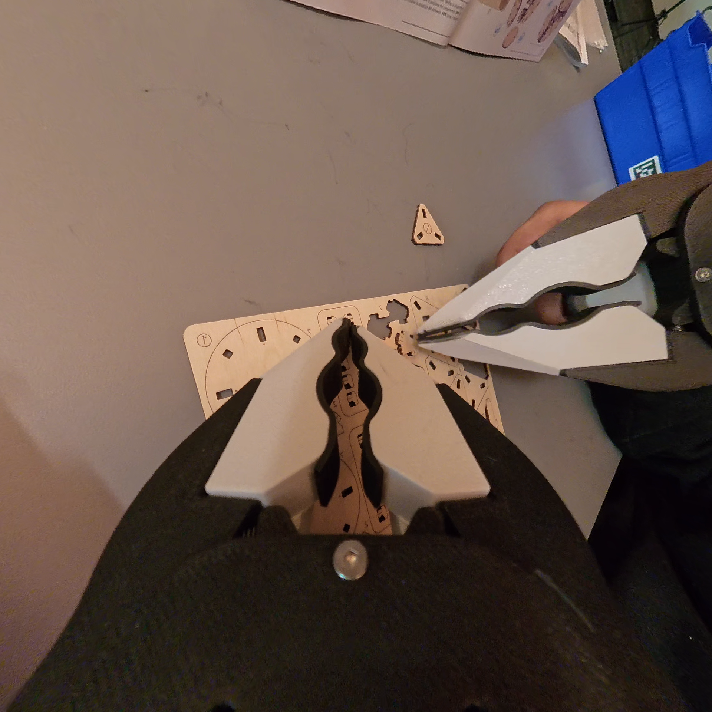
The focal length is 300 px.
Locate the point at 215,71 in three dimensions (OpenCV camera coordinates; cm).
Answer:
(-6.3, -12.7, 13.3)

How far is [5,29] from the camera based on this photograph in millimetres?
97

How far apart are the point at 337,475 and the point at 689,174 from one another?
0.629ft

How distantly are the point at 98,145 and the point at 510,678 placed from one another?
0.176 meters

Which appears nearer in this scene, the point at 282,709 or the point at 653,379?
the point at 282,709

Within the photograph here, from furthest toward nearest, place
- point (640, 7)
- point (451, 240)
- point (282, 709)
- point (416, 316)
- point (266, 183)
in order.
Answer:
point (640, 7) > point (451, 240) > point (416, 316) > point (266, 183) > point (282, 709)

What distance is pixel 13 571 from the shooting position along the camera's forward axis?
8.5cm

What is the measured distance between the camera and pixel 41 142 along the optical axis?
98mm

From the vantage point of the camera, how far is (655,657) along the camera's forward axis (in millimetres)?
228

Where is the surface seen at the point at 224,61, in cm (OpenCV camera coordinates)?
(-6.0, -13.4, 13.6)

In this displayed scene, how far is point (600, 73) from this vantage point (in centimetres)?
46.0

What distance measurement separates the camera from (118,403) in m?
0.102

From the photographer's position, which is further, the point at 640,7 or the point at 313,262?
the point at 640,7

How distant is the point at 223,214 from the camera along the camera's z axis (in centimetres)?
12.8

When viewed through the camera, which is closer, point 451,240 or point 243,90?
point 243,90

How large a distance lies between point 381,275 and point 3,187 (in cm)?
14.9

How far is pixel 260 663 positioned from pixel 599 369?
15.3 centimetres

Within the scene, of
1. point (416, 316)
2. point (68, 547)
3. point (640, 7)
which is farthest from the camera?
point (640, 7)

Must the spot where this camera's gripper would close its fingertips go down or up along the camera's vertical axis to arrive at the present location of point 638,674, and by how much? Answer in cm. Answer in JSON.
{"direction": "down", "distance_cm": 5.9}

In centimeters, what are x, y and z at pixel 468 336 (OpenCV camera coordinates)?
(5.3, -0.9, 14.0)

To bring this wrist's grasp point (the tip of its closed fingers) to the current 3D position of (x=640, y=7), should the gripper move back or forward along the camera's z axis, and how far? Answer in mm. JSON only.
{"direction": "forward", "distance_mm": 3122}

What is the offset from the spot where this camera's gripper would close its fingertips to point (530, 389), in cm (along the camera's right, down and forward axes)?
(14.7, 4.2, 9.9)

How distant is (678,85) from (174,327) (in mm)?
614

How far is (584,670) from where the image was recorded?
0.129 feet

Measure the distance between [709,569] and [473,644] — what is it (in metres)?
0.376

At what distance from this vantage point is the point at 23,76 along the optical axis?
0.321ft

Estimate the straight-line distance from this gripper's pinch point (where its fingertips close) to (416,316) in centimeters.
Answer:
5.0
